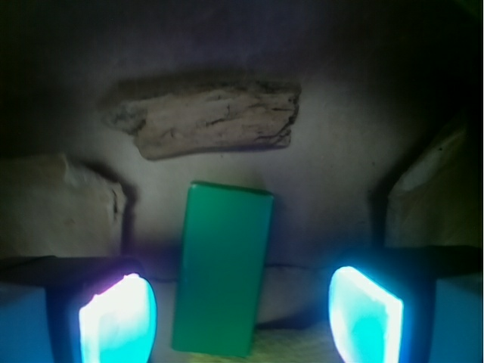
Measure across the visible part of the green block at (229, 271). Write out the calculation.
Physical size ≈ 2.7 cm
Edge pixels: (181, 265), (261, 276)
Apparent size = √((261 − 181)² + (276 − 265)²) = 81 px
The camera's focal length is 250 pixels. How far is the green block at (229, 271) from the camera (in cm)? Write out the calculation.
Distance from the camera = focal length × physical size / apparent size = 250 × 2.7 / 81 = 8.3 cm
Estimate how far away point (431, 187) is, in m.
0.089
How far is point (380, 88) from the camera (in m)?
0.086
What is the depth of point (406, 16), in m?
0.076
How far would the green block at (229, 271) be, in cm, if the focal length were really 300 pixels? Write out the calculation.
Distance from the camera = focal length × physical size / apparent size = 300 × 2.7 / 81 = 10.0 cm
